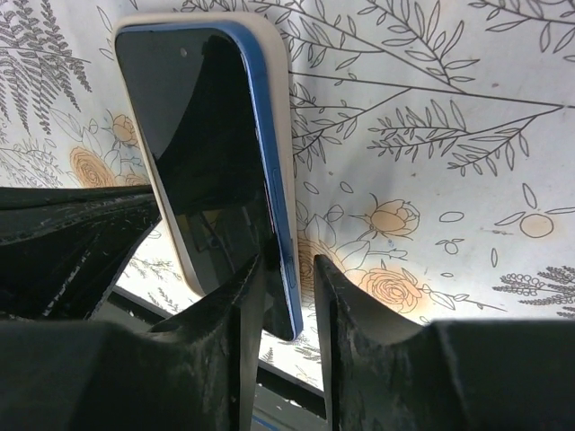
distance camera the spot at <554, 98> 3.7 inches
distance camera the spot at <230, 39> 4.1 inches
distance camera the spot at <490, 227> 4.8 inches
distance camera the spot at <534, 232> 4.5 inches
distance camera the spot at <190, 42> 4.4 inches
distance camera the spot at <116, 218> 6.6 inches
